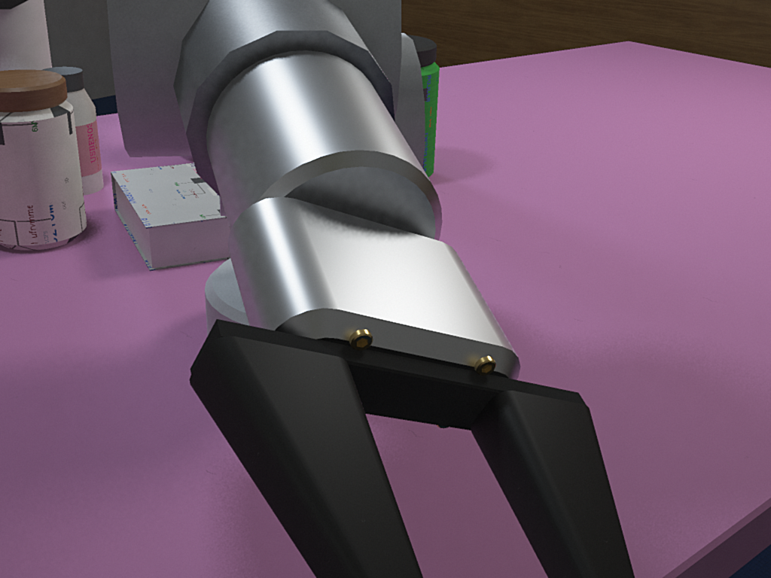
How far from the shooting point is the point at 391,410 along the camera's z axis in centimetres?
19.8

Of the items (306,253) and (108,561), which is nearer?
(306,253)

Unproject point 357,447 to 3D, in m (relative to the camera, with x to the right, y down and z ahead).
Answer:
(-0.005, 0.029, 0.165)

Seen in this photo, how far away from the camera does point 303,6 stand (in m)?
0.277

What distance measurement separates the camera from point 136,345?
1.576 ft

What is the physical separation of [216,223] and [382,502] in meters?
0.440

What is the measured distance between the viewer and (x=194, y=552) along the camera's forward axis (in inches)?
13.31

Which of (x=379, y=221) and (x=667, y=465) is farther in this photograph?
(x=667, y=465)

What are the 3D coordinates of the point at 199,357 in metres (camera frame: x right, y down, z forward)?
(-0.037, 0.014, 0.177)

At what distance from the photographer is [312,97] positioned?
0.242 m

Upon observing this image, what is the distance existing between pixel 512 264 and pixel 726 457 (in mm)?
223

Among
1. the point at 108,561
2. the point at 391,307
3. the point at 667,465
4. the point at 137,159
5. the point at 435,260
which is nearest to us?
the point at 391,307

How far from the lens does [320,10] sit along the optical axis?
278mm

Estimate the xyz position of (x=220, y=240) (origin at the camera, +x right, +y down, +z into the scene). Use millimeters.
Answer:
(-107, -32, 582)

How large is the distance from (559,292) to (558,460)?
1.220 feet

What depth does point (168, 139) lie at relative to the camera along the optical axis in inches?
12.34

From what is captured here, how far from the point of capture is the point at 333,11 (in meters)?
0.287

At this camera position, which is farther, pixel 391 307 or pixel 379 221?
pixel 379 221

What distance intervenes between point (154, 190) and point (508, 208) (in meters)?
0.267

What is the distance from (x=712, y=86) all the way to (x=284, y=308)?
106.7cm

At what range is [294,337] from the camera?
181mm

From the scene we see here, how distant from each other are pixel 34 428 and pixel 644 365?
0.308m

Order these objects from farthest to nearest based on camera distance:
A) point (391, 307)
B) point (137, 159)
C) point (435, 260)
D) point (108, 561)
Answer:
point (137, 159), point (108, 561), point (435, 260), point (391, 307)
